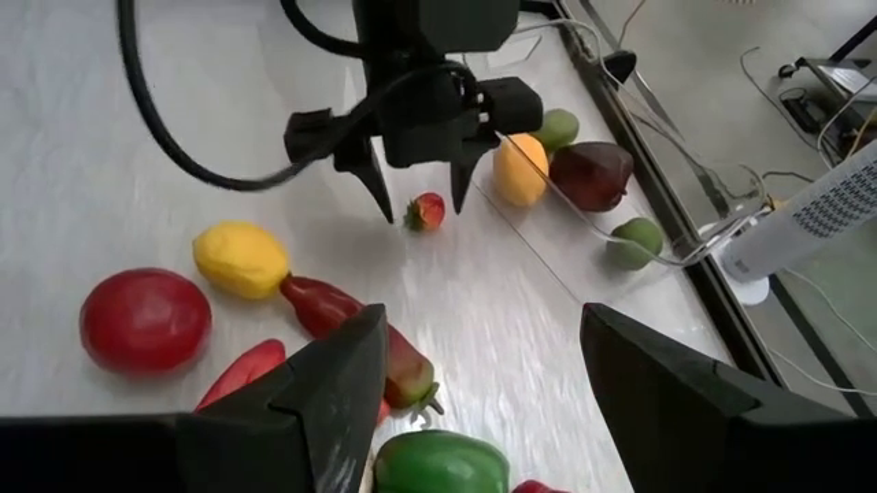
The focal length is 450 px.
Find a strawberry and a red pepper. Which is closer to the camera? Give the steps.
Strawberry: pixel (425, 217), depth ≈ 38.0 cm
Red pepper: pixel (324, 306), depth ≈ 30.5 cm
Comparison: 30.5 < 38.0
Closer: red pepper
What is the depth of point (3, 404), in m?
0.260
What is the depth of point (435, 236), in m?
0.401
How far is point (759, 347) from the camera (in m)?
0.402
